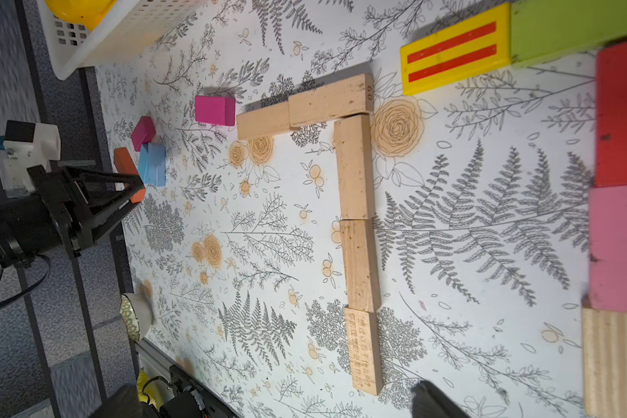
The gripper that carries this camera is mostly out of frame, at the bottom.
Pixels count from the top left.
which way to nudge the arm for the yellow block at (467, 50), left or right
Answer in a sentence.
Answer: The lateral correction needed for the yellow block at (467, 50) is to the right.
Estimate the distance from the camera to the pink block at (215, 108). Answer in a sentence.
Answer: The range from the camera to the pink block at (215, 108) is 34cm.
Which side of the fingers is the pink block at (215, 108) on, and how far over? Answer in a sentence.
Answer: I need to move sideways to line up with the pink block at (215, 108), and the move is 7cm left.
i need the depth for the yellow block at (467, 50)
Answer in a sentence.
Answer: The camera is separated from the yellow block at (467, 50) by 17cm.
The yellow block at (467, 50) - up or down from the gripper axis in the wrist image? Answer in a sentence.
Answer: For the jaws to point directly at the yellow block at (467, 50), the camera frame direction is up.
